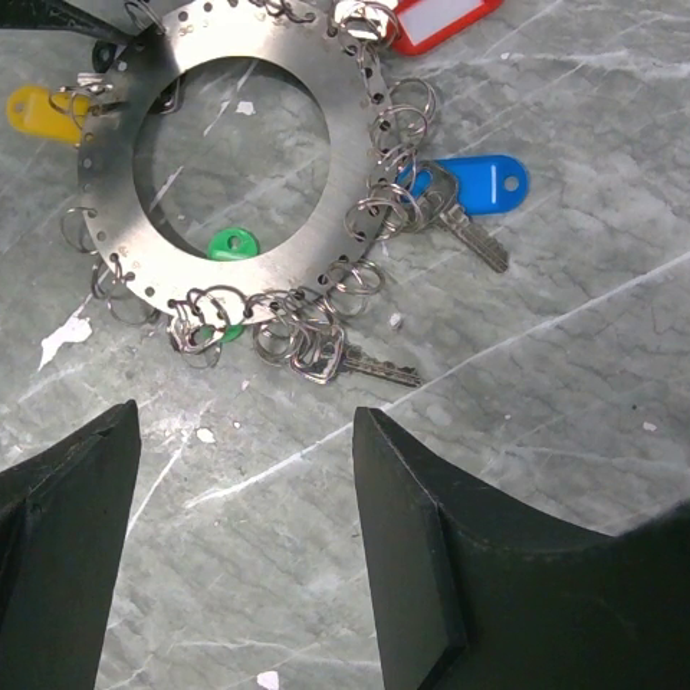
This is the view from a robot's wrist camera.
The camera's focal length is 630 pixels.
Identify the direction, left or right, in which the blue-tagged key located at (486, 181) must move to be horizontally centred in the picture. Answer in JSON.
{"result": "left"}
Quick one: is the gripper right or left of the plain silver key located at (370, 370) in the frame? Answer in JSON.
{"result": "left"}
